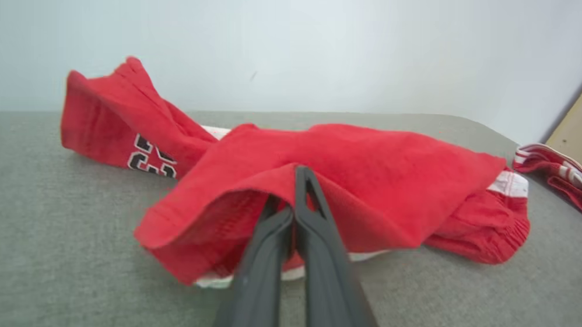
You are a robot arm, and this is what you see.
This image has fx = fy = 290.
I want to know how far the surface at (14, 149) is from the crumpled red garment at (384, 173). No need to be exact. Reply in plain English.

The vector from the surface at (14, 149) to the crumpled red garment at (384, 173) has a length of 0.25 metres.

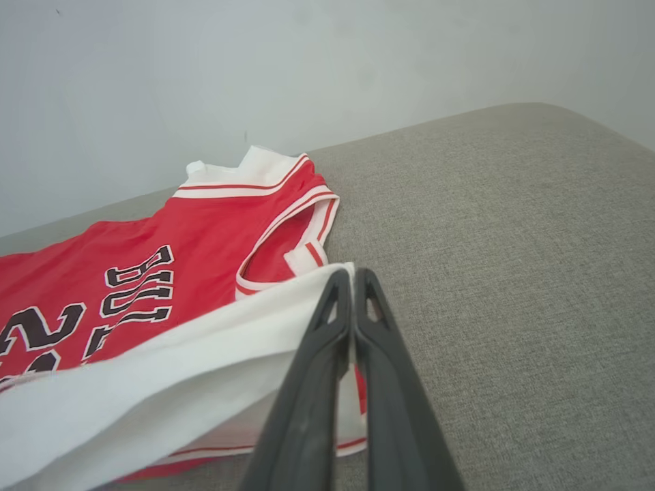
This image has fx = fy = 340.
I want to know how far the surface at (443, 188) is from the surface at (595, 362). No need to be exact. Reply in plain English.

The vector from the surface at (443, 188) to the surface at (595, 362) has a length of 0.16 metres.

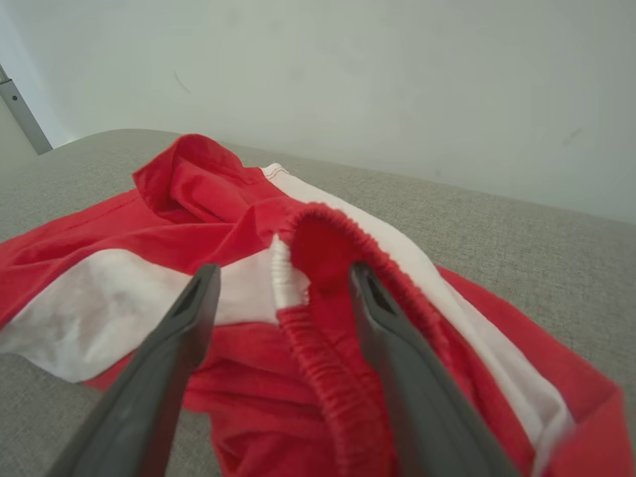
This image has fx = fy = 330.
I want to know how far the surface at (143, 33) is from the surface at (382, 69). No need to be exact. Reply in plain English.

The vector from the surface at (143, 33) to the surface at (382, 69) has a length of 0.42 metres.

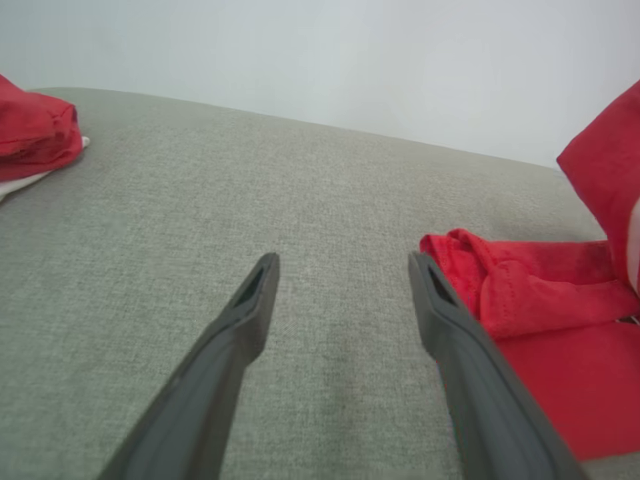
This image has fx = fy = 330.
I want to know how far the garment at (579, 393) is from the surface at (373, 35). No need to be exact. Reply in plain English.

The vector from the garment at (579, 393) to the surface at (373, 35) has a length of 0.52 metres.

